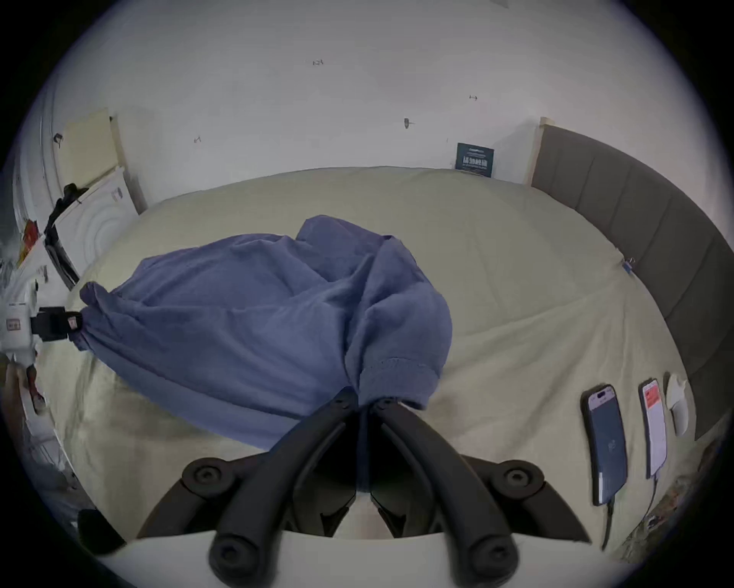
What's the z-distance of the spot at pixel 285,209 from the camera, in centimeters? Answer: 46.2 cm.
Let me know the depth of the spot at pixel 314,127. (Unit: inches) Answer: 27.4 in.
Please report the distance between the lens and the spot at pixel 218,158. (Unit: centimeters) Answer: 74.2 cm.
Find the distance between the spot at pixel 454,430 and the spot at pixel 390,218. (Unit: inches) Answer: 14.4 in.
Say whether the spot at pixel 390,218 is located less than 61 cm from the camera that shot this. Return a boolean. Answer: True
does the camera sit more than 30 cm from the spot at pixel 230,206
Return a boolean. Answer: True
